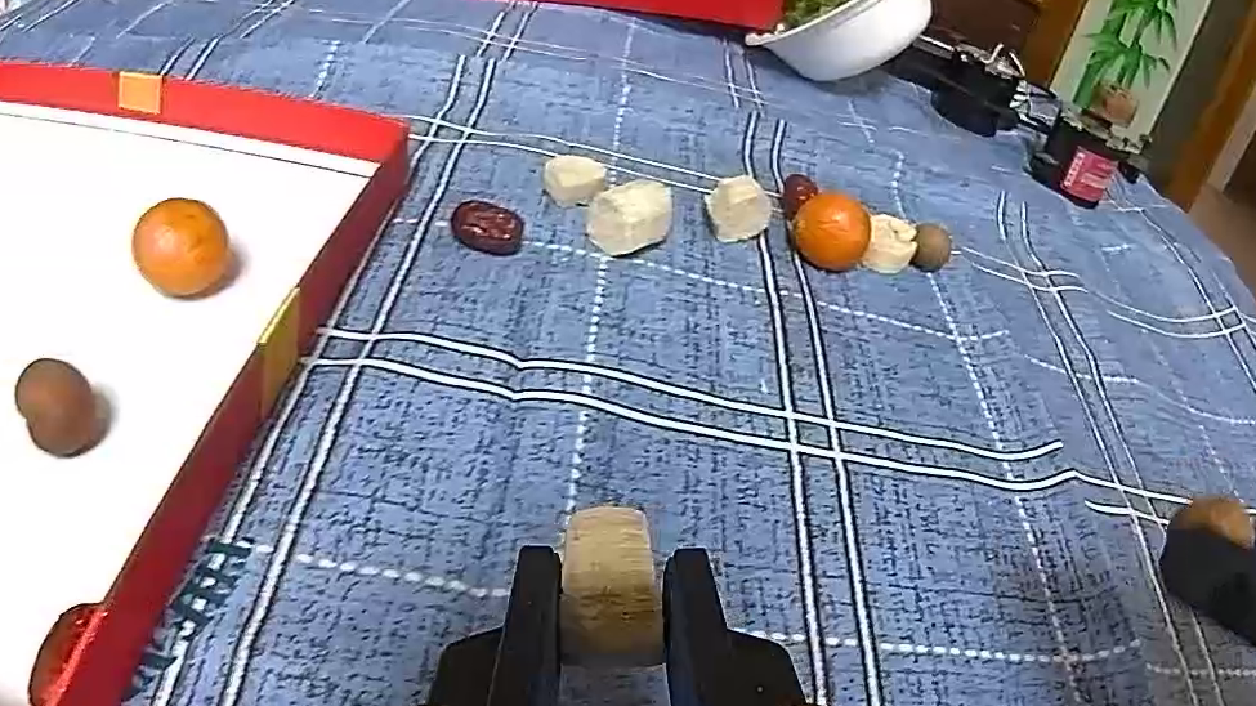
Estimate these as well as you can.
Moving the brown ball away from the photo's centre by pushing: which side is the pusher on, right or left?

right

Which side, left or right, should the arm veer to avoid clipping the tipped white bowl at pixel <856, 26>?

left

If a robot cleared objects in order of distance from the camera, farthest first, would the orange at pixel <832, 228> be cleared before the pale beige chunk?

yes

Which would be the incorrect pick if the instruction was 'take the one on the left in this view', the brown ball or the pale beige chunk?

the pale beige chunk

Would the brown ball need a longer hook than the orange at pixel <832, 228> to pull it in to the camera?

no

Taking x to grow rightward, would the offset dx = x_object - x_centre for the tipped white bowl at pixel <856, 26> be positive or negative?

positive

